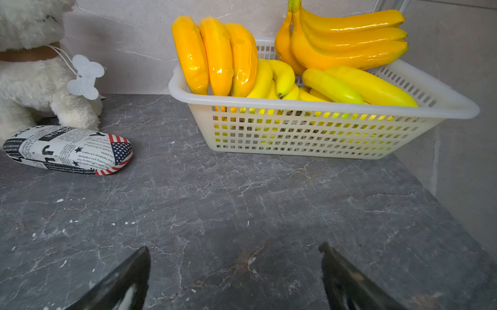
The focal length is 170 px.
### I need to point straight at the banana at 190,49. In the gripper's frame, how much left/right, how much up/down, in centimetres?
5.7 cm to the left, then 10.0 cm up

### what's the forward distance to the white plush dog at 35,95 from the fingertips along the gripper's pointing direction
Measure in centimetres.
~17.6 cm

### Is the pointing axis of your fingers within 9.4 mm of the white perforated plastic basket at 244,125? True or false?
false

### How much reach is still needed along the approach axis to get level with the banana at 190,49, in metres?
~0.163 m

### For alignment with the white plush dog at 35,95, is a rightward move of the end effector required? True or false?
false

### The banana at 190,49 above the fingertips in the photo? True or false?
true

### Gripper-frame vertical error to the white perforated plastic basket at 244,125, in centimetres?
2.3 cm up

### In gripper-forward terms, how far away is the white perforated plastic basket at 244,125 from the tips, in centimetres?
~14.4 cm

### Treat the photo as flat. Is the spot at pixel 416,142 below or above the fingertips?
above

